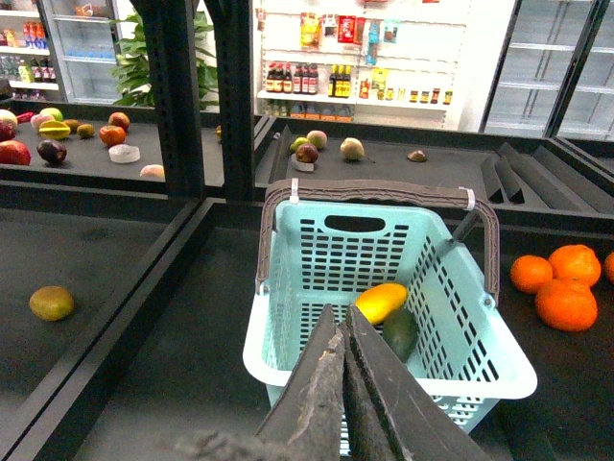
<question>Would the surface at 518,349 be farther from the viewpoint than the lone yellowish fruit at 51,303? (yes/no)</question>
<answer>no</answer>
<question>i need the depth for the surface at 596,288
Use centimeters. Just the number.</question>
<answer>82.1</answer>
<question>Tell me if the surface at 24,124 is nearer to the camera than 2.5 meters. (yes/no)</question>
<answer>yes</answer>
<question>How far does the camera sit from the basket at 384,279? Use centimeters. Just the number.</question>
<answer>71.4</answer>
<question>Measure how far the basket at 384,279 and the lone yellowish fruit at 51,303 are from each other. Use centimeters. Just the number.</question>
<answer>58.1</answer>
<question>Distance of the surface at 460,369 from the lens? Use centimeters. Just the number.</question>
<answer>47.5</answer>
